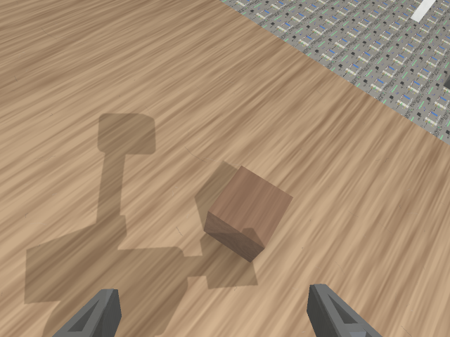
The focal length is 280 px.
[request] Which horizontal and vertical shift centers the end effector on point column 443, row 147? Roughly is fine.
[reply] 26cm to the right / 1cm up
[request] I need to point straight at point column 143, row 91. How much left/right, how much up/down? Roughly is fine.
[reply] 7cm to the left / 7cm up
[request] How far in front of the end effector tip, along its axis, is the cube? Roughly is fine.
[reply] 8cm
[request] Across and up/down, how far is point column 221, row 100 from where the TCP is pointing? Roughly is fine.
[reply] 1cm to the right / 6cm up
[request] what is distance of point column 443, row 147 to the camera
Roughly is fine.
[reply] 32cm
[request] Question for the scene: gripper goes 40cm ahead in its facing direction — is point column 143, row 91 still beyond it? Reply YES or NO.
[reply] NO
